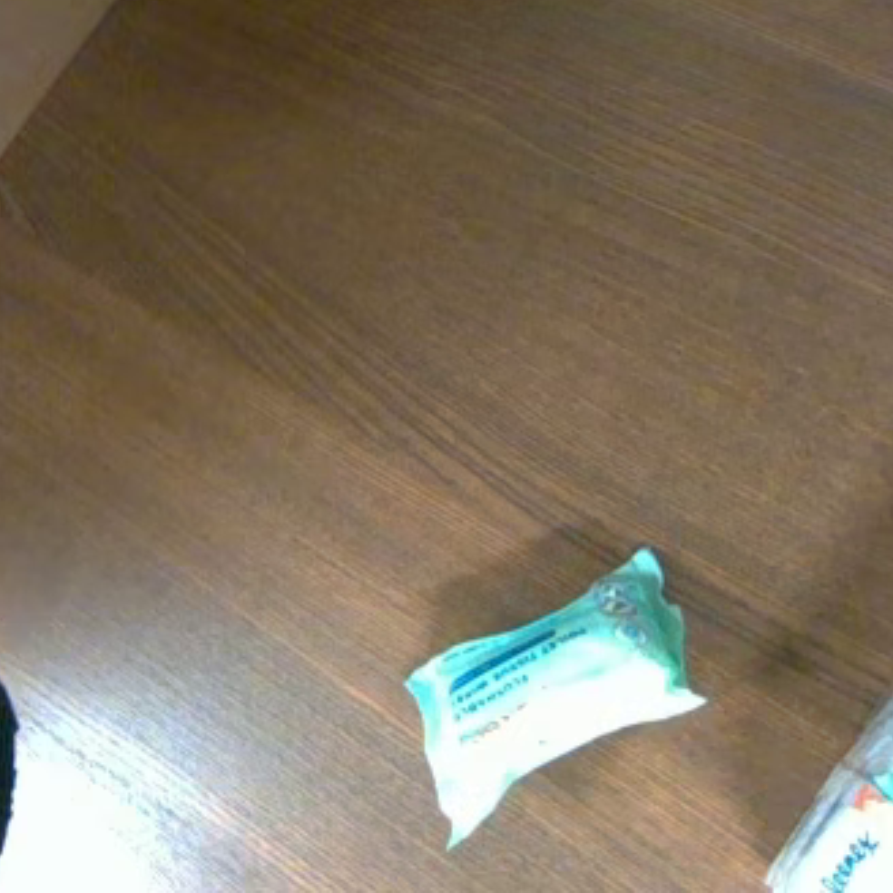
Prompt: Are the gripper fingertips closer than 0.53m to the teal wipes packet near (548, 684)?
Response: yes

